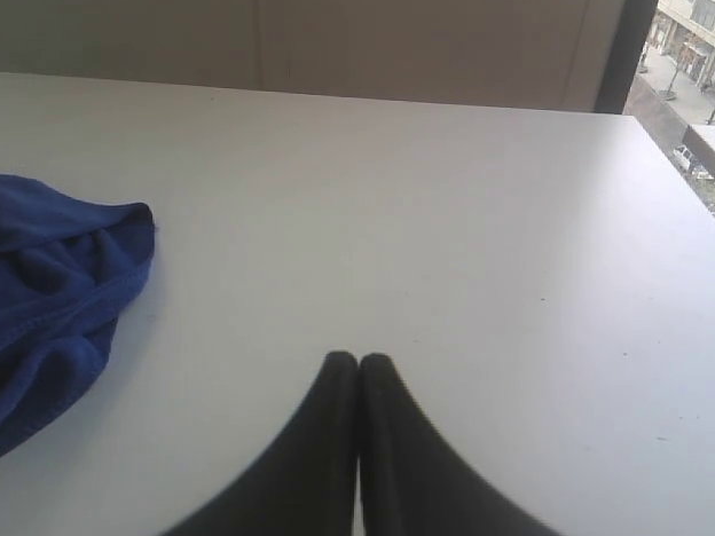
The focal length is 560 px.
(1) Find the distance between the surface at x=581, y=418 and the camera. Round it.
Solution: 33 cm
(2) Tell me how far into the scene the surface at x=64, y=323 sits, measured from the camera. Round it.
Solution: 34 cm
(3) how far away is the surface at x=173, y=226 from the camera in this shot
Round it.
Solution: 47 cm
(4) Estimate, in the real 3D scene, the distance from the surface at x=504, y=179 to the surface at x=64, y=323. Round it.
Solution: 40 cm
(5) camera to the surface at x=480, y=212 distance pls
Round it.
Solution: 50 cm
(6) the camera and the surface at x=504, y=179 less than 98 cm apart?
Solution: yes
